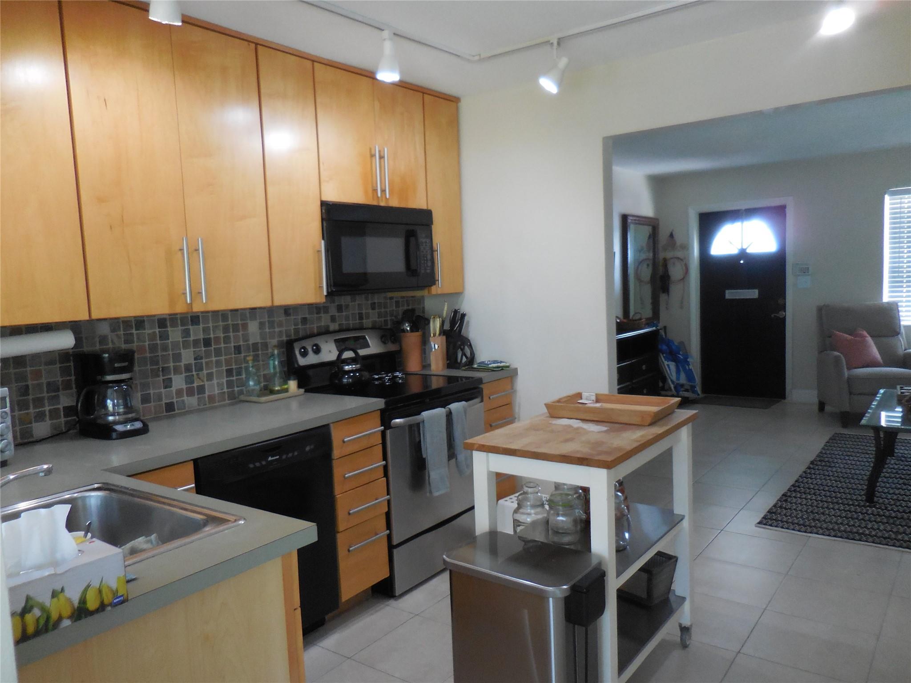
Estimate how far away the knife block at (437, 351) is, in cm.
372.9
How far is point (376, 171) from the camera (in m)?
3.264
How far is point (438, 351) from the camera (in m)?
3.692
